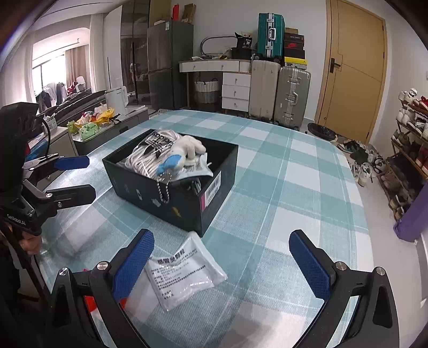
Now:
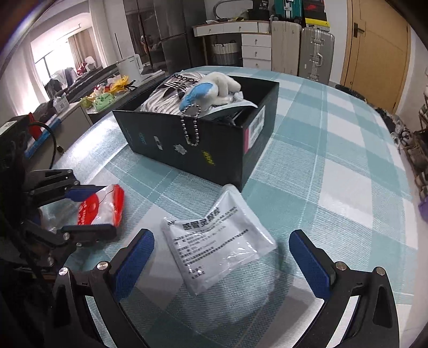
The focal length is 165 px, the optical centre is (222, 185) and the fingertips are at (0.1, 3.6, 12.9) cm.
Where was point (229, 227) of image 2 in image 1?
[192, 264]
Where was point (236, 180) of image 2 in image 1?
[198, 229]
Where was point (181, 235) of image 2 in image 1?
[156, 267]
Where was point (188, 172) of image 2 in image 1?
[162, 219]
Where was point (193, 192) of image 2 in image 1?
[165, 236]
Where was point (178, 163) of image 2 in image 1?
[154, 212]
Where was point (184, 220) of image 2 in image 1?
[158, 257]
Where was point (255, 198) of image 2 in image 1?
[213, 242]
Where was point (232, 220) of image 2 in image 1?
[194, 259]
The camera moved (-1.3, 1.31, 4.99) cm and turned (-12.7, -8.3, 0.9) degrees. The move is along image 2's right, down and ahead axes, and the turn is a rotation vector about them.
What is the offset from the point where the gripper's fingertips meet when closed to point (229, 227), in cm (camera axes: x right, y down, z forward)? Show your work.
Match in image 1: (192, 264)
Lens distortion: too large to triangulate
Depth ≈ 12.8 cm
Right of the camera ≈ 0.6 cm
Down from the camera ≈ 3.4 cm
Offset = (right, down, depth) - fingertips = (0.6, 3.4, 12.8) - (0.1, 3.6, 12.9) = (0.5, -0.2, -0.1) cm
Would the fingertips close on that exact spot? yes
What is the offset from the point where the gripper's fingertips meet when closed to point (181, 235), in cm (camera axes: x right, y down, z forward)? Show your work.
Match in image 1: (156, 267)
Lens distortion: too large to triangulate
Depth ≈ 12.1 cm
Right of the camera ≈ -3.2 cm
Down from the camera ≈ 3.8 cm
Offset = (right, down, depth) - fingertips = (-3.2, 3.8, 12.1) - (0.1, 3.6, 12.9) = (-3.3, 0.2, -0.8) cm
Would the fingertips close on that exact spot? maybe
